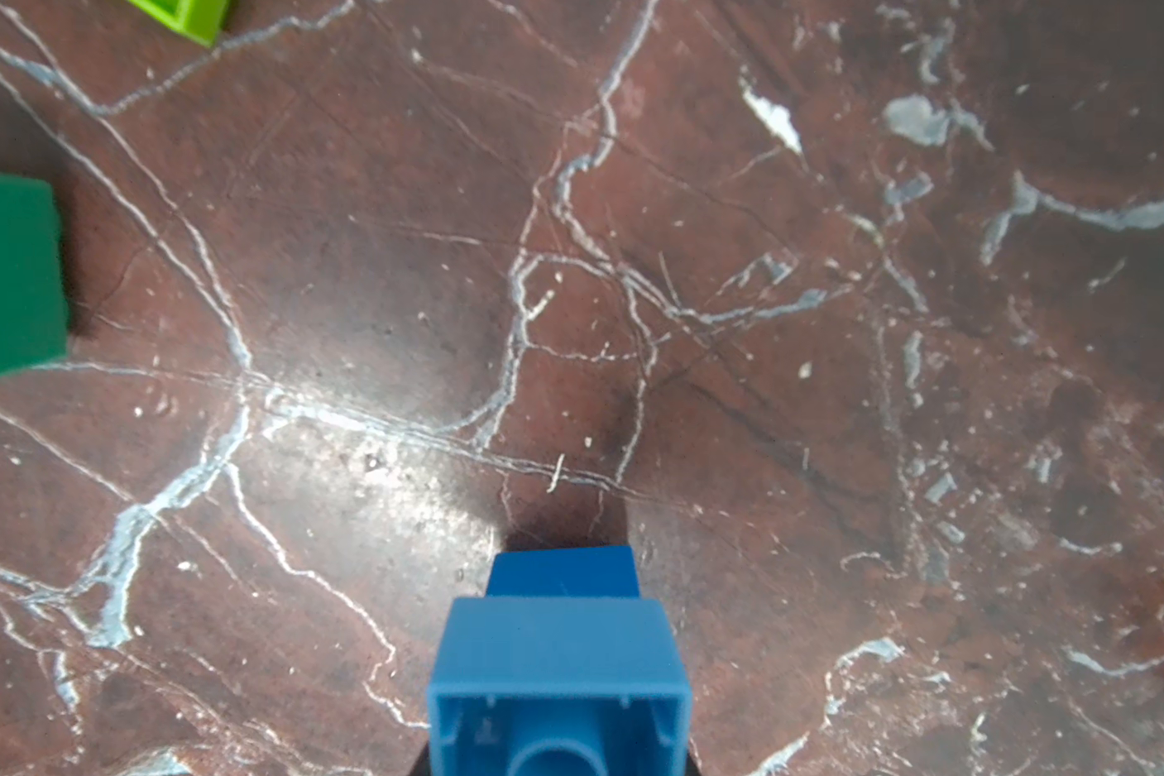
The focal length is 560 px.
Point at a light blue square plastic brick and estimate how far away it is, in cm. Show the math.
Position in the image: (561, 691)
Endpoints: (431, 745), (686, 745)
Apparent span = 686 - 431 = 255 px
Actual span ≈ 3.2 cm
Depth = focal length × actual span / apparent span = 560 × 3.2 / 255 = 7.0 cm
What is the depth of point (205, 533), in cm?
13.2
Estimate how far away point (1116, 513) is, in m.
0.13
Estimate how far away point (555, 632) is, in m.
0.08
